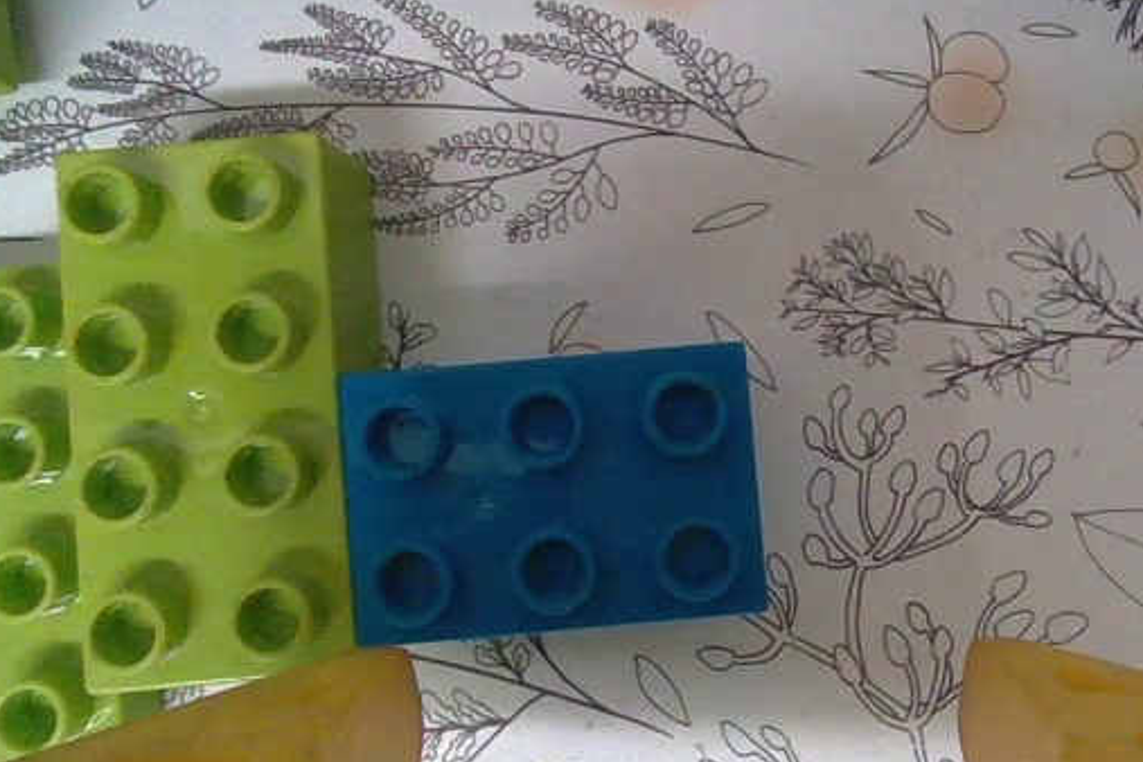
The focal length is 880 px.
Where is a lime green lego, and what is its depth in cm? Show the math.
Pixel: (219, 287)
Endpoints: (70, 420), (336, 405)
Size in pixels = √((336 - 70)² + (420 - 405)²) = 266 px
Actual size ≈ 3.0 cm
Depth = focal length · actual size / size in pixels = 880 · 3.0 / 266 = 9.9 cm
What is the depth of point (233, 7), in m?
0.123
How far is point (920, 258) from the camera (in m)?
0.123
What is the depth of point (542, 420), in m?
0.101
